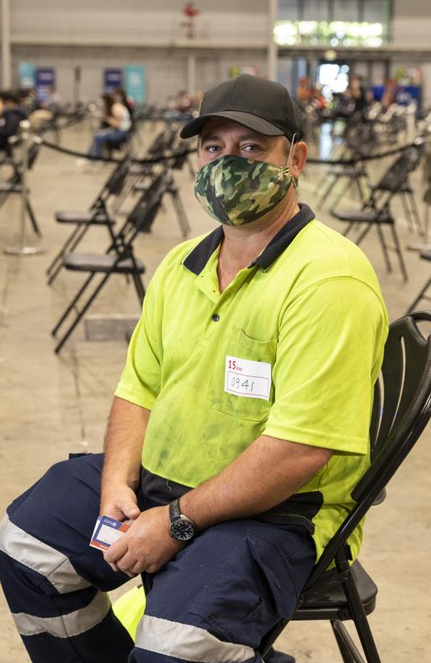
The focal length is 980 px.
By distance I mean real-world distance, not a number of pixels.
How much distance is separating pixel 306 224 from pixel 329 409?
1.27 ft

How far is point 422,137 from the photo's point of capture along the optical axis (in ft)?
29.4

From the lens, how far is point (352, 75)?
112ft

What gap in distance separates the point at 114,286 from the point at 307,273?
518cm

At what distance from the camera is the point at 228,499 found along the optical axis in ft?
5.59

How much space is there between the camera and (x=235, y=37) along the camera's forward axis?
105ft

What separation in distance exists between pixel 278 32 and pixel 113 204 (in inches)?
943

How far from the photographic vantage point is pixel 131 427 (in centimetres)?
201

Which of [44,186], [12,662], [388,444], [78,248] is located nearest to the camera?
[388,444]

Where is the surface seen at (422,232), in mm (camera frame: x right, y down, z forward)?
(1979, -949, 9362)

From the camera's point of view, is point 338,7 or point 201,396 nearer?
point 201,396

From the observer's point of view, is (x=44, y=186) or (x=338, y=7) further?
(x=338, y=7)

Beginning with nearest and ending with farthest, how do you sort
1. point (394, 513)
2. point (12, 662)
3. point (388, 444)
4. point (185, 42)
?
point (388, 444) → point (12, 662) → point (394, 513) → point (185, 42)

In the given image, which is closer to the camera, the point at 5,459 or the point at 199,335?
the point at 199,335

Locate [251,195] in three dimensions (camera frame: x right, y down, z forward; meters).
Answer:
(0.07, -0.26, 1.84)

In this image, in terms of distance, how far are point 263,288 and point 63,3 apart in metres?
31.1

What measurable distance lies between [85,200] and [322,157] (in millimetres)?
7393

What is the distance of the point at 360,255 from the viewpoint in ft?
5.84

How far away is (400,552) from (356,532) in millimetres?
1135

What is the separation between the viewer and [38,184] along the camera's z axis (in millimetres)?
13257

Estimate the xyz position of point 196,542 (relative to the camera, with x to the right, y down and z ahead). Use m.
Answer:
(-0.03, 0.37, 1.72)

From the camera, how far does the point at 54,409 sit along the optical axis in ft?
13.8

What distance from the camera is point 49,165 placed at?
16.3 meters
